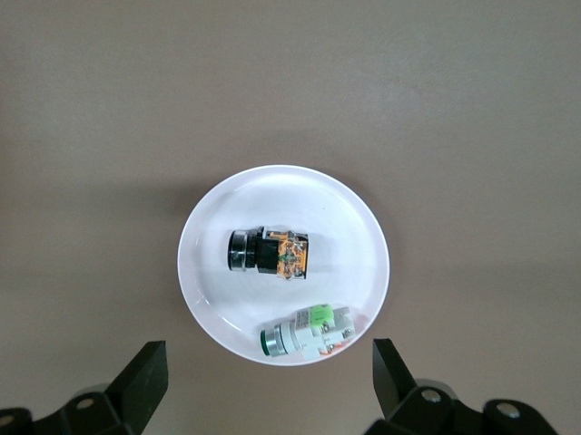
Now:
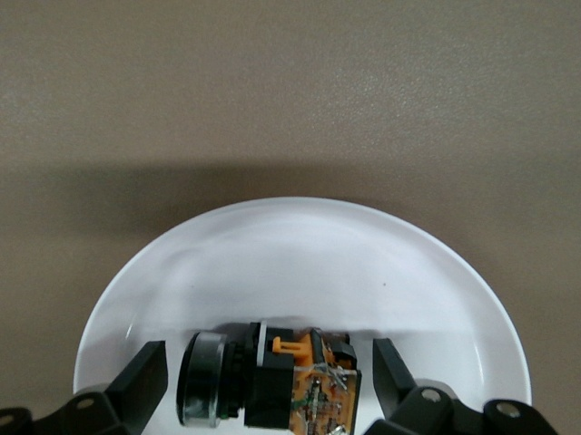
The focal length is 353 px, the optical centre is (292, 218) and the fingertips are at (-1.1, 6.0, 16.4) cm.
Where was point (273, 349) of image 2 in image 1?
[270, 235]
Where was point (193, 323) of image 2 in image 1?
[232, 229]
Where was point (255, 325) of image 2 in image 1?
[261, 227]
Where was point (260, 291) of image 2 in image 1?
[264, 212]
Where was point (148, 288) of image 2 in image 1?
[210, 212]
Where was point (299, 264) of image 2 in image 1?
[282, 198]
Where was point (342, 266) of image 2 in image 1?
[303, 200]
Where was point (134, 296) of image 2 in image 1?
[204, 216]
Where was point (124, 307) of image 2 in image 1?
[199, 221]
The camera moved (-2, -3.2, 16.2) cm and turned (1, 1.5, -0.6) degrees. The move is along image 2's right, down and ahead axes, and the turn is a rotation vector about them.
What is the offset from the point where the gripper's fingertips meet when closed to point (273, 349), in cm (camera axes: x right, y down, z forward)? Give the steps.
Same point in image 1: (270, 235)
Lens distortion: small
Corrected for the turn = (270, 235) rotated by (-1, -1.5, 0.6) degrees = (260, 241)
Shift in y = 241 - 349 = -108 px
Pixels from centre = 241 - 218 = 23 px
Depth = (focal length * move down - pixels from centre * move ahead) / shift = (353 * (-3.2) - 23 * 16.2) / (-108) = (-1129.6 - 372.6) / (-108) = -1502.2 / (-108) = 13.9 cm
Right of the camera = (x - centre x) * depth / focal length = (273 - 292) * 13.9 / 353 = -0.7 cm
Down from the camera = (y - centre y) * depth / focal length = (349 - 218) * 13.9 / 353 = 5.2 cm
From the fingertips = (right, down, depth) - fingertips = (-0.7, 5.2, 13.9) - (-1.1, 6.0, 16.4) = (0.4, -0.8, -2.5) cm
Is that point where the fingertips would close? maybe
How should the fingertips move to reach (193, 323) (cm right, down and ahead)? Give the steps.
Same point in image 1: (232, 229)
Lens distortion: small
Corrected for the turn = (232, 229) rotated by (-1, -1.5, 0.6) degrees = (222, 235)
Shift in y = 235 - 323 = -88 px
Pixels from centre = 235 - 218 = 17 px
Depth = (focal length * move down - pixels from centre * move ahead) / shift = (353 * (-3.2) - 17 * 16.2) / (-88) = (-1129.6 - 275.4) / (-88) = -1405 / (-88) = 16.0 cm
Right of the camera = (x - centre x) * depth / focal length = (193 - 292) * 16.0 / 353 = -4.5 cm
Down from the camera = (y - centre y) * depth / focal length = (323 - 218) * 16.0 / 353 = 4.8 cm
From the fingertips = (right, down, depth) - fingertips = (-4.5, 4.8, 16.0) - (-1.1, 6.0, 16.4) = (-3.4, -1.2, -0.4) cm
Is that point where the fingertips would close? maybe
